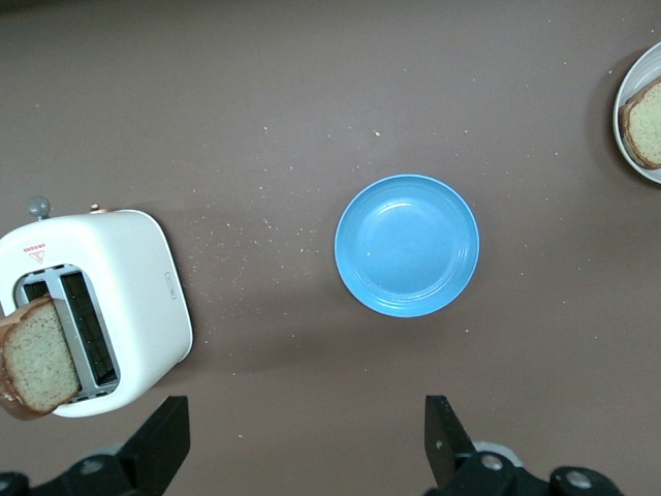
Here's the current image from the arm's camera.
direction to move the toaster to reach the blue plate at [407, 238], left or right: right
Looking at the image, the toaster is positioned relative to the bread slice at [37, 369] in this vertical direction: up.
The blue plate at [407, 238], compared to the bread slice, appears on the right side in the image.
